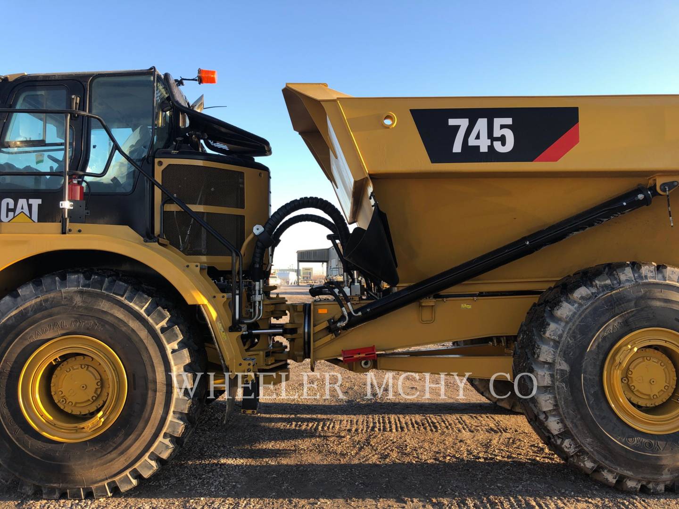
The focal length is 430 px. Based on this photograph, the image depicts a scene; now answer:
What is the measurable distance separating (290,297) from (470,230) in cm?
1767

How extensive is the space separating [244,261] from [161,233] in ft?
2.21

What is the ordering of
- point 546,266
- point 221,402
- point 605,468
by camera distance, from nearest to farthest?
point 605,468 < point 546,266 < point 221,402

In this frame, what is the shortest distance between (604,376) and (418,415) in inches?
78.9

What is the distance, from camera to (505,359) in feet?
10.7

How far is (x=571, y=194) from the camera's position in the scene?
3184mm

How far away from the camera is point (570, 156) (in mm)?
3047

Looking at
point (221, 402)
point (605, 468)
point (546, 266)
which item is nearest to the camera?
point (605, 468)

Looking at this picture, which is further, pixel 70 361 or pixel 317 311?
pixel 317 311

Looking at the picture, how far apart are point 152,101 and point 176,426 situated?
2428 mm

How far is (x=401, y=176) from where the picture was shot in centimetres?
315

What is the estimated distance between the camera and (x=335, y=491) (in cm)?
279

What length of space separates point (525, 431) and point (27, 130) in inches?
190

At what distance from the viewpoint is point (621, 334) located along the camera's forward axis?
287 centimetres

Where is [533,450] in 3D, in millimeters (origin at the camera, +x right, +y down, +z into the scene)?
(1564, 1583, 3473)

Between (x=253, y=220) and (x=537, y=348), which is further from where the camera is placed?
(x=253, y=220)

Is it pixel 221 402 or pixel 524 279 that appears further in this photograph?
pixel 221 402

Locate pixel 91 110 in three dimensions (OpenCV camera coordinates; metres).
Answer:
(-1.91, -1.11, 3.31)

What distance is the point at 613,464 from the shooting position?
9.07 ft

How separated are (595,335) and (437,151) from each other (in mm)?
1639

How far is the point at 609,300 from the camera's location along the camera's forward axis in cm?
289

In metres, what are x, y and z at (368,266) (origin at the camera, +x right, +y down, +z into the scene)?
(0.22, 0.09, 3.14)

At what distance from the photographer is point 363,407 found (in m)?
4.70
